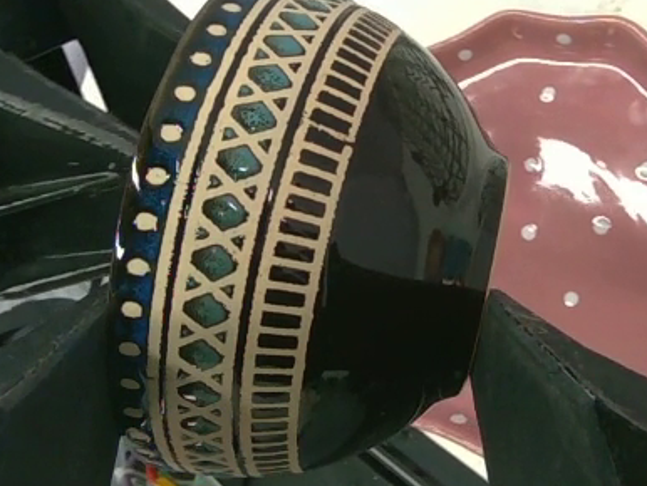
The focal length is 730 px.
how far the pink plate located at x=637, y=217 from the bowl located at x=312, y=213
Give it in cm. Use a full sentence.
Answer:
distance from the pink plate located at x=637, y=217 to the bowl located at x=312, y=213 is roughly 23 cm
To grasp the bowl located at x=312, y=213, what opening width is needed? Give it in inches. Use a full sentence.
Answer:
The breadth of the bowl located at x=312, y=213 is about 3 in.
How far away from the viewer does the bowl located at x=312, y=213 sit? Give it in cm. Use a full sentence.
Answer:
Seen from the camera, the bowl located at x=312, y=213 lies at a depth of 11 cm.
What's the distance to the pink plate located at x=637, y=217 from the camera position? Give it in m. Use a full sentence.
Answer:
The distance from the camera to the pink plate located at x=637, y=217 is 0.30 m.
